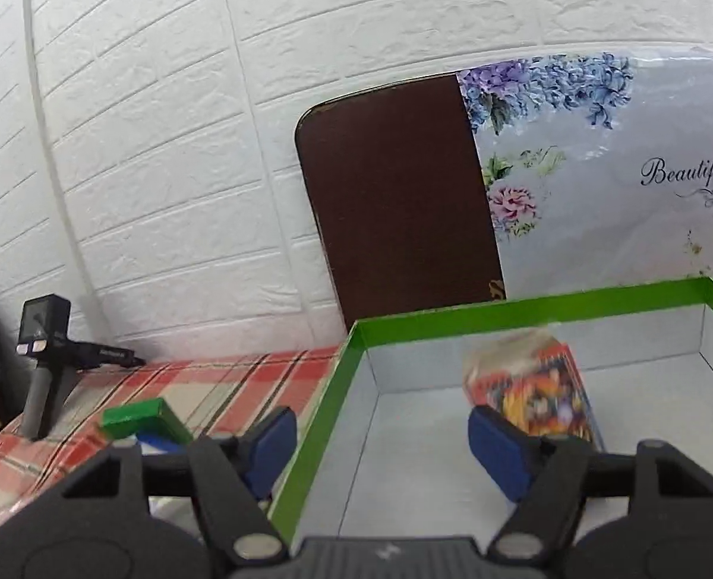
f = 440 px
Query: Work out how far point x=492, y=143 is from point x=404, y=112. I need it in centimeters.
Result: about 8.5 centimeters
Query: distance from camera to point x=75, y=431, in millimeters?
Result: about 411 millimeters
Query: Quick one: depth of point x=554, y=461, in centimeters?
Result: about 7.8 centimeters
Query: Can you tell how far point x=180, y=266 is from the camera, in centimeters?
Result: about 51.4 centimeters
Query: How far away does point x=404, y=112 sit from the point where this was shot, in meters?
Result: about 0.383 meters
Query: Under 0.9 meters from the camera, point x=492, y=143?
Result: yes
